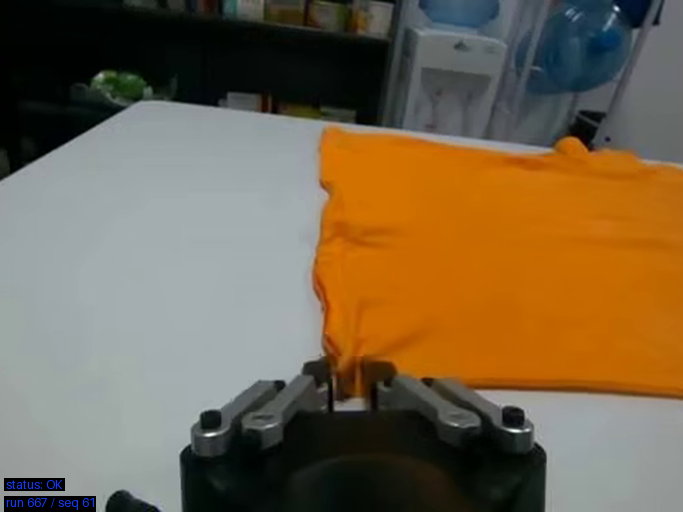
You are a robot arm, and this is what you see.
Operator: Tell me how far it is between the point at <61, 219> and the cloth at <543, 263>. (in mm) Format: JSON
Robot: {"value_mm": 356}
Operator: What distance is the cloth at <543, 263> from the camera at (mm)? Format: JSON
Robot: {"value_mm": 347}
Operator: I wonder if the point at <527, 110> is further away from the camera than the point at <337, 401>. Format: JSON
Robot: {"value": true}
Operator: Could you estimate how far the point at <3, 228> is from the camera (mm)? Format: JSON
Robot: {"value_mm": 301}
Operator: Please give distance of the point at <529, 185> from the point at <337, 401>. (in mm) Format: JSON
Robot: {"value_mm": 387}
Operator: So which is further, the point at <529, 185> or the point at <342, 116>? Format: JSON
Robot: {"value": "point at <342, 116>"}
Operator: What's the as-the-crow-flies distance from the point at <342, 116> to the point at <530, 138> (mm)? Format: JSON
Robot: {"value_mm": 832}
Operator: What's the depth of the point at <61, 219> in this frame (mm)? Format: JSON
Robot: {"value_mm": 323}
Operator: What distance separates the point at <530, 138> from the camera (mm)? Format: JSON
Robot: {"value_mm": 2002}
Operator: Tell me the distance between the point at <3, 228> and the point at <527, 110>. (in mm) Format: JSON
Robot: {"value_mm": 2024}
